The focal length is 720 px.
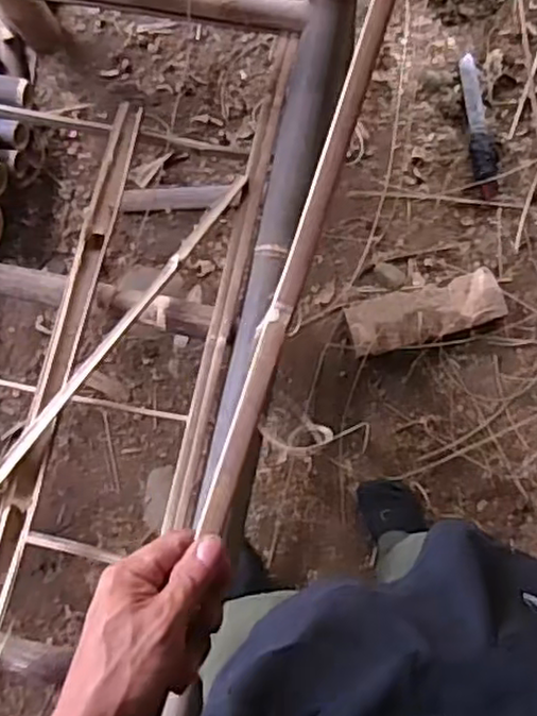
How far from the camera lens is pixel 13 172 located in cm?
136.8

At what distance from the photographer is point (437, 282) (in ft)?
4.380

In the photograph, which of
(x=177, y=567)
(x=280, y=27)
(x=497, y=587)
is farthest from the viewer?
(x=280, y=27)

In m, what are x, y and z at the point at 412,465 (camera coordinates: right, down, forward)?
(0.263, 0.189, 1.313)

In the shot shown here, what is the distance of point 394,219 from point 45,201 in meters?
0.699

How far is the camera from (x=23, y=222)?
1.434m

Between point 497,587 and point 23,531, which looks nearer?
point 497,587

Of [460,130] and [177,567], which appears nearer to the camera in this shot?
[177,567]

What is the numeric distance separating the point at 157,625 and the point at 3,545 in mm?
637

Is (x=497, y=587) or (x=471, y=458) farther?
(x=471, y=458)

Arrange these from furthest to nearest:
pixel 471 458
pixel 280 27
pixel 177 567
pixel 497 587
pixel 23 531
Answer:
pixel 471 458, pixel 280 27, pixel 23 531, pixel 497 587, pixel 177 567

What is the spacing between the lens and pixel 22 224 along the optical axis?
4.701 feet

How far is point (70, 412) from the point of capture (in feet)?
4.550

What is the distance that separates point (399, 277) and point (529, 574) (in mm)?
856

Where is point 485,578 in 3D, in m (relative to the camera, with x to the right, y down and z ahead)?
(0.153, 0.151, 0.511)

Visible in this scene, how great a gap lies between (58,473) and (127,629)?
103.2 centimetres

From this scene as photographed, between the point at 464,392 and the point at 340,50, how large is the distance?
2.107ft

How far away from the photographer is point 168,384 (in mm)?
1402

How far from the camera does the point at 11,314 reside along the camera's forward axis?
4.621 feet

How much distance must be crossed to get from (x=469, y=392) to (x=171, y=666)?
1015mm

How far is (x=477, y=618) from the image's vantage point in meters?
0.470

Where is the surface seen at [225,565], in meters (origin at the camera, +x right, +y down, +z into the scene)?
(-0.025, 0.123, 0.444)

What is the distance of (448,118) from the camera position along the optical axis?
1367mm
